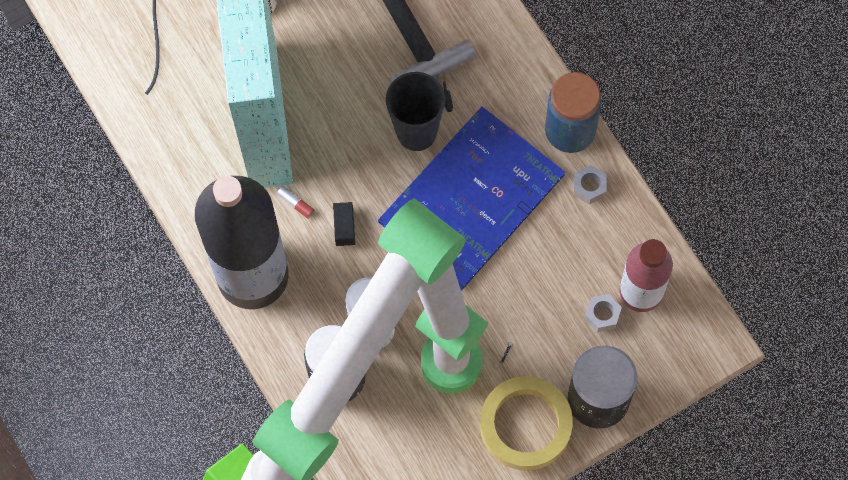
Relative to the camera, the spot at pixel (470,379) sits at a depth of 2.47 meters.
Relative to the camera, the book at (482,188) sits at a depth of 2.57 meters.
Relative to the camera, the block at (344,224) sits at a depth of 2.54 meters.
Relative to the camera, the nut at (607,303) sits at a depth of 2.52 meters.
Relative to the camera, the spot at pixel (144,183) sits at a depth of 2.58 meters.
